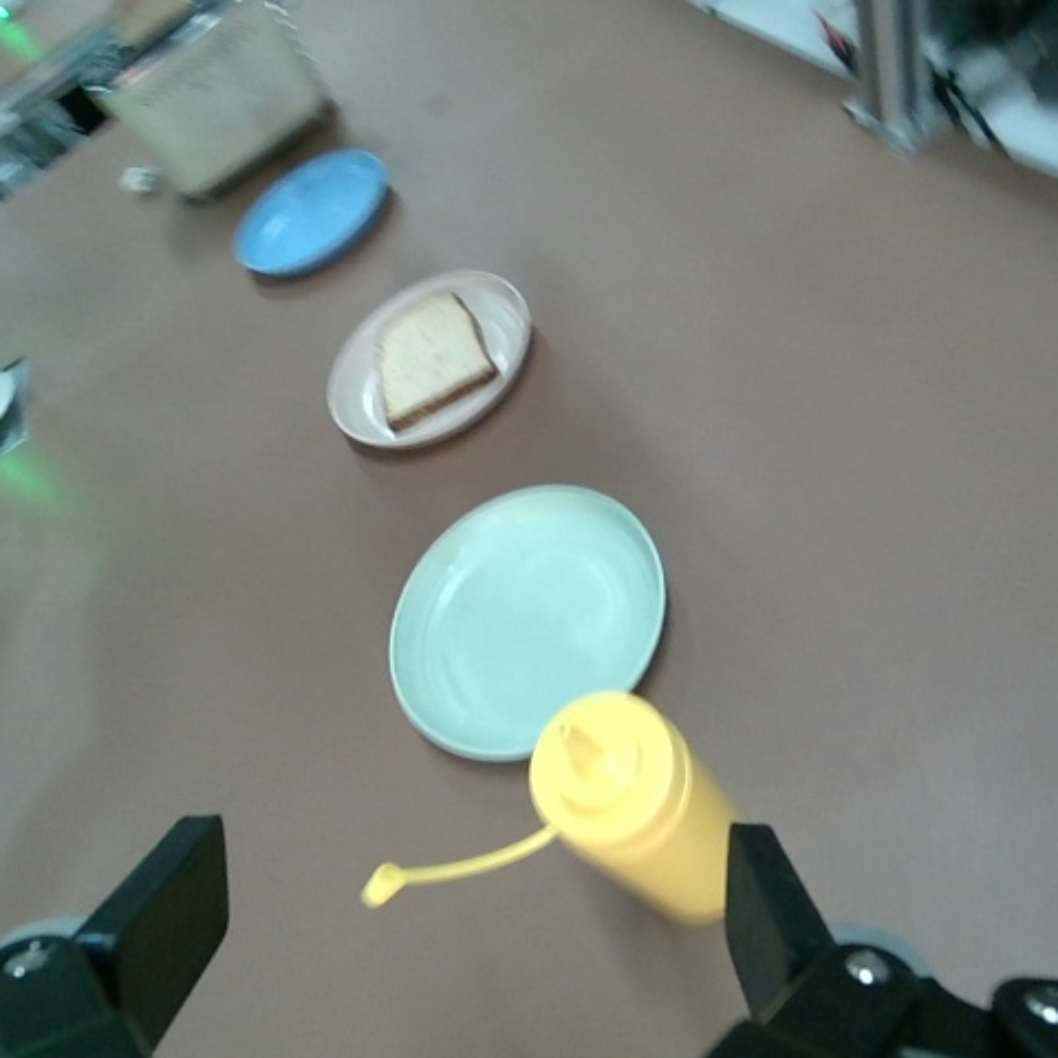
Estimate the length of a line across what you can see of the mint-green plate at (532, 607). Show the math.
Physical span ≈ 19.8 cm
Opposite edges: (399, 698), (649, 537)
Span in pixels = √((649 - 399)² + (698 - 537)²) = 297 px
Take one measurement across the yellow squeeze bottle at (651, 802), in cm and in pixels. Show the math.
Physical span ≈ 6.0 cm
Opposite edges: (591, 863), (696, 758)
Span in pixels = √((696 - 591)² + (863 - 758)²) = 148 px
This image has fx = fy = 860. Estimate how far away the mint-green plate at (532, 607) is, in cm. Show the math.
Distance from the camera = focal length × physical span / span in pixels = 860 × 19.8 / 297 = 57.3 cm
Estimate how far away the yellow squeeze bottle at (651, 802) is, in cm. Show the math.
Distance from the camera = focal length × physical span / span in pixels = 860 × 6.0 / 148 = 34.9 cm
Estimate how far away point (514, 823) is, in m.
0.515
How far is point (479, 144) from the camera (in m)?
0.971
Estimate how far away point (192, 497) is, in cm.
82.2
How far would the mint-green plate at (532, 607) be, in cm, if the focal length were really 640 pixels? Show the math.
Distance from the camera = focal length × physical span / span in pixels = 640 × 19.8 / 297 = 42.7 cm
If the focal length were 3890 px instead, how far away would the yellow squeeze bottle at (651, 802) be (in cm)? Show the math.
Distance from the camera = focal length × physical span / span in pixels = 3890 × 6.0 / 148 = 157.7 cm
